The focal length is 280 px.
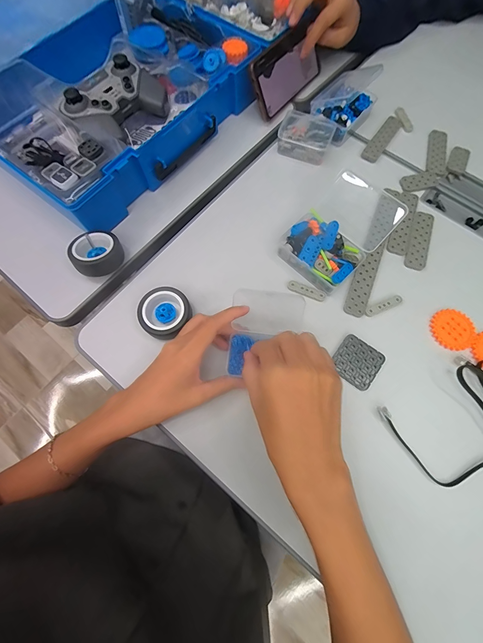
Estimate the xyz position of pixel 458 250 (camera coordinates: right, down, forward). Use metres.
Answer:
(0.283, -0.093, 0.370)

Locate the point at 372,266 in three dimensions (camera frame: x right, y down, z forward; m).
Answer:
(0.169, -0.070, 0.365)

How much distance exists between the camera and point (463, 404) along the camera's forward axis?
0.32 meters

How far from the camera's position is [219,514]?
0.39m

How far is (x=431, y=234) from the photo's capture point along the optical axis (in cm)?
37.9

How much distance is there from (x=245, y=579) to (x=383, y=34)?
835mm

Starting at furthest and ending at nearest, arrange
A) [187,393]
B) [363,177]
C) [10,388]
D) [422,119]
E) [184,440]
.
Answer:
[10,388], [422,119], [363,177], [184,440], [187,393]

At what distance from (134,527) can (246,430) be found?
212 mm

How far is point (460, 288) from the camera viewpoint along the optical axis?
353 mm

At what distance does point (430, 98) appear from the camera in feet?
1.56

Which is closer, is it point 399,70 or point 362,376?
point 362,376

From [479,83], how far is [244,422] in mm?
688

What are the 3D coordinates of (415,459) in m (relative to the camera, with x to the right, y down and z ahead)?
(0.185, 0.147, 0.302)

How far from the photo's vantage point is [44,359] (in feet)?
3.04

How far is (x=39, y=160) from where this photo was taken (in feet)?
1.24

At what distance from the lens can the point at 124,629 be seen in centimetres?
22.1

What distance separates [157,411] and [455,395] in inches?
12.90

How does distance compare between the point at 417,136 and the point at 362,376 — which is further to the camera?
the point at 417,136

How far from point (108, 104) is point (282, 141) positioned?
24.3 centimetres

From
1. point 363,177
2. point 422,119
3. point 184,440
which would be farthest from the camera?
point 422,119

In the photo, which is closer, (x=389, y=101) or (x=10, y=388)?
(x=389, y=101)

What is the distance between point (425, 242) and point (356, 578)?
374 millimetres

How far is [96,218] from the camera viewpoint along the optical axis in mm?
387
